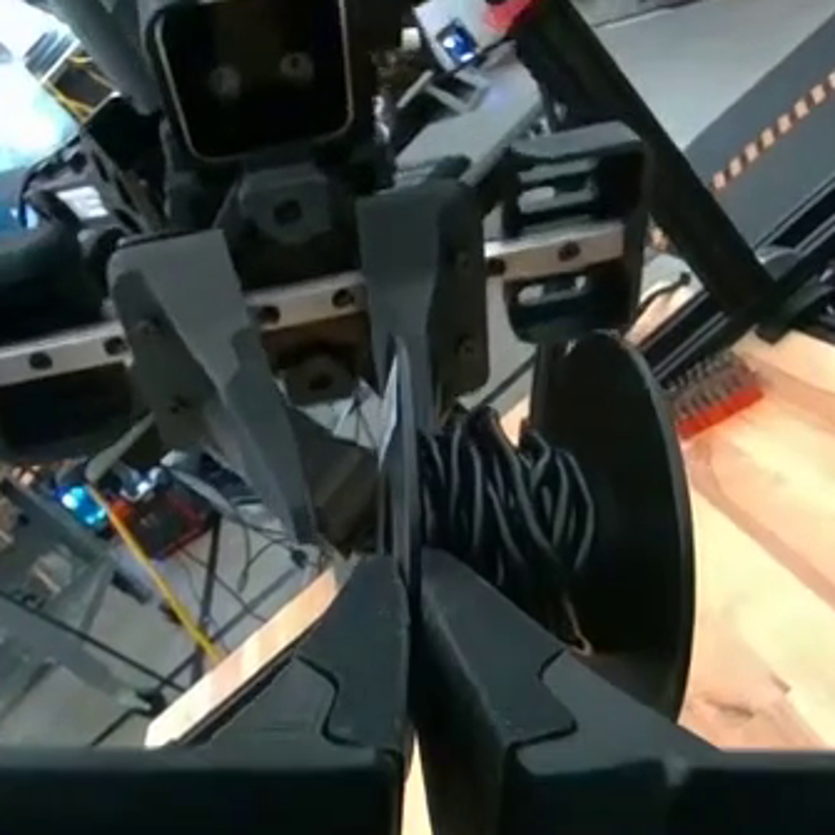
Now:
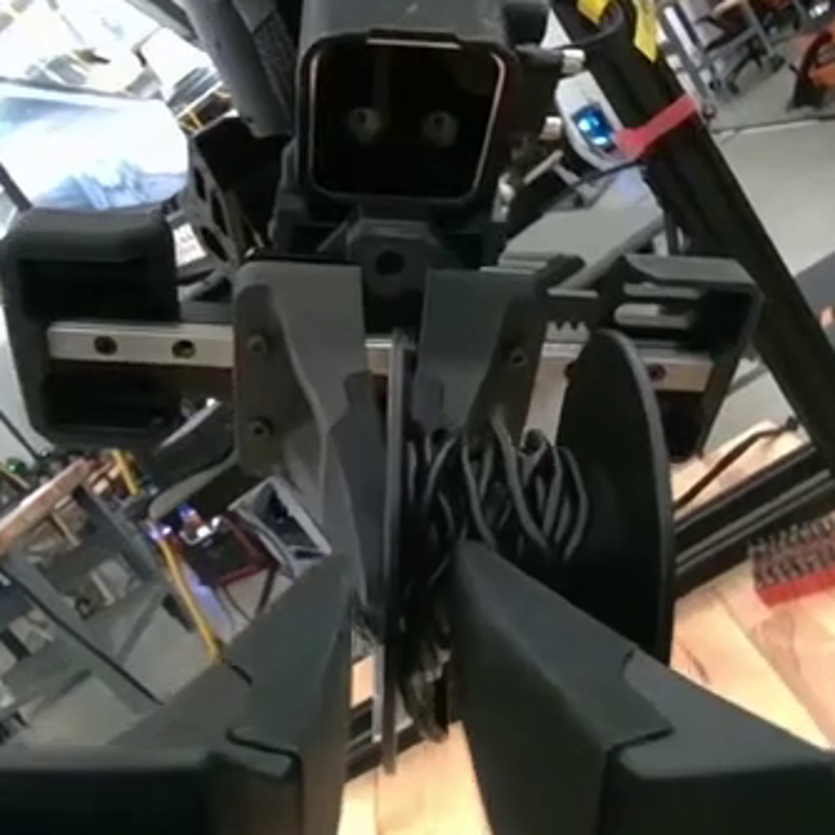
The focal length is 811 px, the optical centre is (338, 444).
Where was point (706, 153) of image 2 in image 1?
[570, 20]
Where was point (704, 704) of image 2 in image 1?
on the gripper
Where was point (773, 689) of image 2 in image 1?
[700, 508]
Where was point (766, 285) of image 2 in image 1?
[642, 141]
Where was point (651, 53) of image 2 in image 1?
out of view
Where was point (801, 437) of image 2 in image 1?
[694, 286]
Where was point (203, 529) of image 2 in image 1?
[143, 485]
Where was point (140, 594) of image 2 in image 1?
[87, 578]
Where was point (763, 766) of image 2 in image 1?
on the gripper
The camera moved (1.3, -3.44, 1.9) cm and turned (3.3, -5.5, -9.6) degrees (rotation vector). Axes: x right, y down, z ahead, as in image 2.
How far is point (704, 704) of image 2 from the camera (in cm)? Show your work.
Same point in image 1: it moves with the camera, so can't triangulate
Depth by eye ~ 6.4 cm
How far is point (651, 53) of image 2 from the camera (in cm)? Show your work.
Same point in image 1: out of view, so can't triangulate
Depth by eye ~ 51.6 cm
